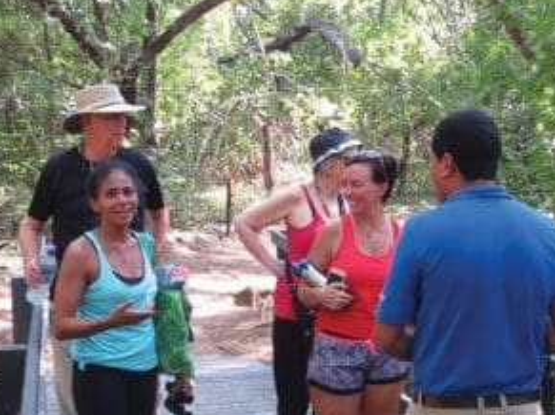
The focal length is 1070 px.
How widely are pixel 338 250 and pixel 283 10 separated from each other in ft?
57.9

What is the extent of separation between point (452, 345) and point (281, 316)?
188cm

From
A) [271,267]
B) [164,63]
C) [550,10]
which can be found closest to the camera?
[271,267]

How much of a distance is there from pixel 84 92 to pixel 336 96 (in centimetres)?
1470

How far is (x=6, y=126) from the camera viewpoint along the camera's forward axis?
16191 mm

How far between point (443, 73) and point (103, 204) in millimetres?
13200

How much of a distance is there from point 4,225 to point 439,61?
7868 mm

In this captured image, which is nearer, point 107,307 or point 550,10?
point 107,307

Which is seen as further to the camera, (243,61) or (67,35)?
(243,61)

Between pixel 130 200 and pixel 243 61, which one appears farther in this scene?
pixel 243 61

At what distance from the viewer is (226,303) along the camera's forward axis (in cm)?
1484

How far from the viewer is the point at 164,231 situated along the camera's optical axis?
5351 millimetres

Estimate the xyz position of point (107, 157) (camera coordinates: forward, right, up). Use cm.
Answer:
(479, -73, 22)

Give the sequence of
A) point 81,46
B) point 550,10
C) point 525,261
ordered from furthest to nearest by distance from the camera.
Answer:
point 81,46
point 550,10
point 525,261

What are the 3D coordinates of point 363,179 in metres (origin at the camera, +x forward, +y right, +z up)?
(4.09, 0.33, 0.10)

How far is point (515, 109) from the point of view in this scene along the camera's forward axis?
845 cm

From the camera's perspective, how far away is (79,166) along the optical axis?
4.98 metres

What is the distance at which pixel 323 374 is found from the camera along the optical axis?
4.20 meters

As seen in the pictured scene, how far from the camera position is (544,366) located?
10.0 feet

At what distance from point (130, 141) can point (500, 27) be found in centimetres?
588

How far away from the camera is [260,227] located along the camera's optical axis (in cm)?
484

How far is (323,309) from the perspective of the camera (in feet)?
13.7

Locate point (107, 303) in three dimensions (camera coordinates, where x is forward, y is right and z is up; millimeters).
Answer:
(4045, -626, -361)
